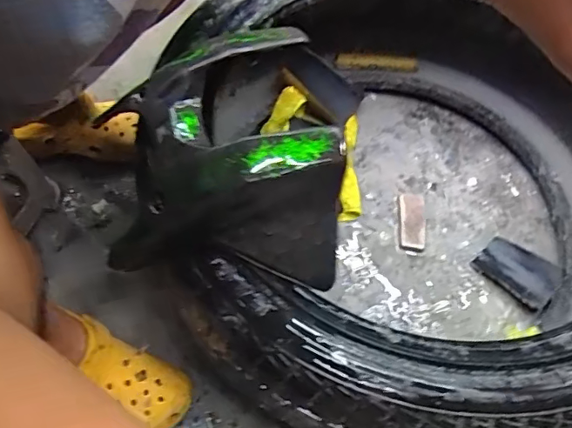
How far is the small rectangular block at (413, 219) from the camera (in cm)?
79.0
